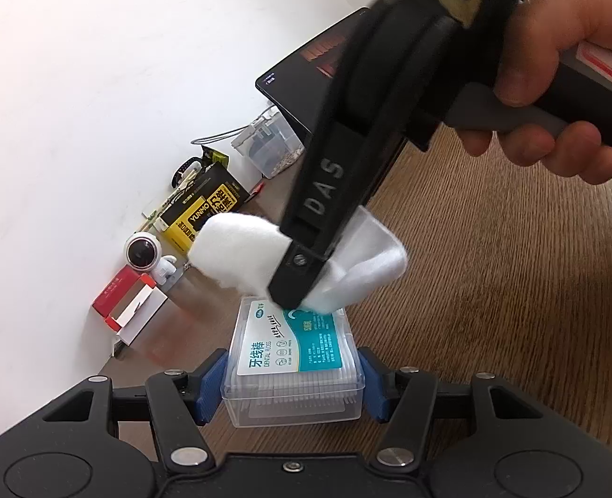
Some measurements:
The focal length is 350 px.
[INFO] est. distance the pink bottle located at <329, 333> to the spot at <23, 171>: no pink bottle visible
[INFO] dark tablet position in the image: <308, 77>
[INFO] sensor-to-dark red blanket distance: no dark red blanket visible
